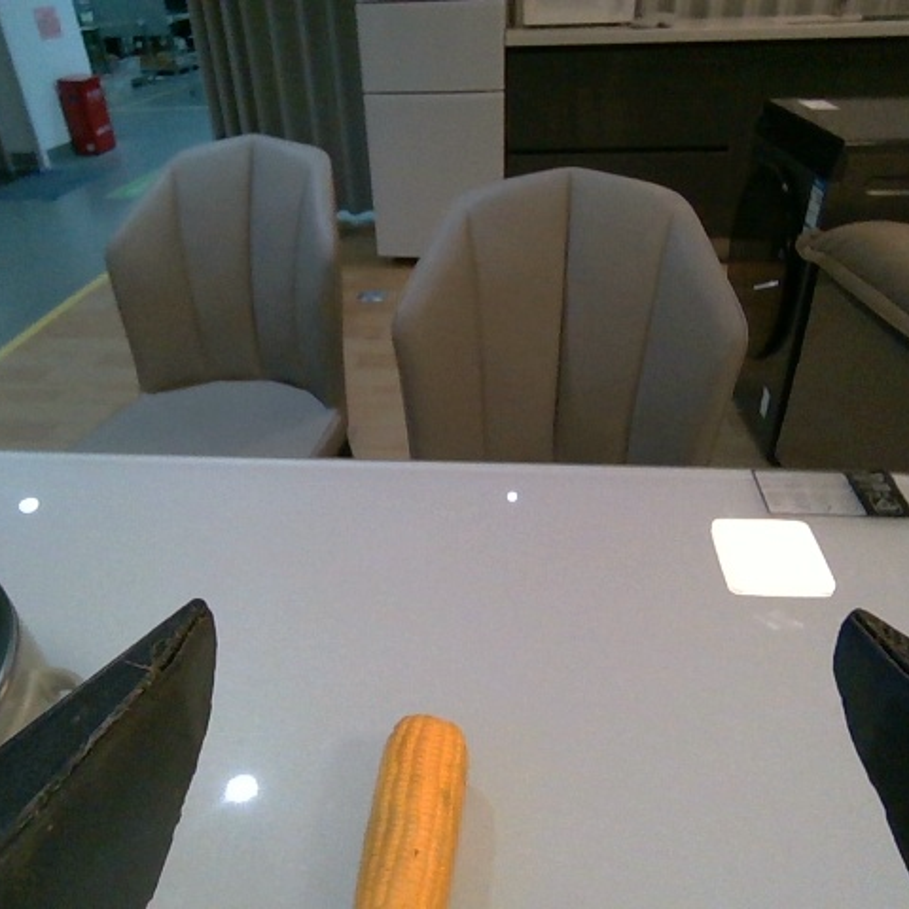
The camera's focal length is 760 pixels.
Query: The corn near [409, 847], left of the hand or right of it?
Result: left
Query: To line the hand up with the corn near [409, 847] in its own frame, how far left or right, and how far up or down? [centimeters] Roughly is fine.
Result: left 4 cm and down 29 cm
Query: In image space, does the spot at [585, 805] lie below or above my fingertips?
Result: below
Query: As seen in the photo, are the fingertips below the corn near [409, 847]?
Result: no
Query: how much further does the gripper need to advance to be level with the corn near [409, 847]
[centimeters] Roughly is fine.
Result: 15 cm
